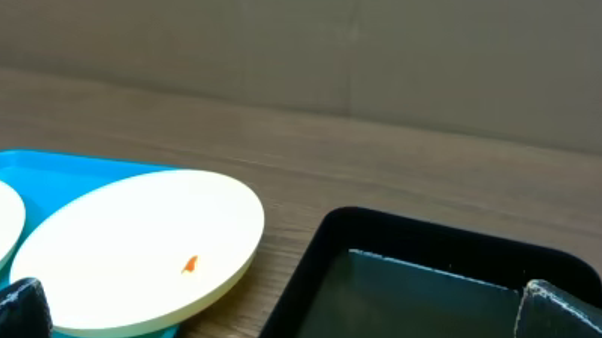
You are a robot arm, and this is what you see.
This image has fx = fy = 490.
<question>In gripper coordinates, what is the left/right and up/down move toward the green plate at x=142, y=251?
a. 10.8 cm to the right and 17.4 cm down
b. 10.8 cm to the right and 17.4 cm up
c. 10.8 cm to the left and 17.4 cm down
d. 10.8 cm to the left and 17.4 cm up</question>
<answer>c. 10.8 cm to the left and 17.4 cm down</answer>
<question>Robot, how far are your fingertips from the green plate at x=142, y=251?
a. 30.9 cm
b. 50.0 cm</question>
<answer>a. 30.9 cm</answer>
